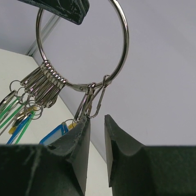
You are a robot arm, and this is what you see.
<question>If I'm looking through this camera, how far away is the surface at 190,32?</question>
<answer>About 56.1 centimetres</answer>
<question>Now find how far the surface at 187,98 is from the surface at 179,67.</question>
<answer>About 11.9 centimetres</answer>
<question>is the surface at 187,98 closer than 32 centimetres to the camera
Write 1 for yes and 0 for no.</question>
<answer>0</answer>
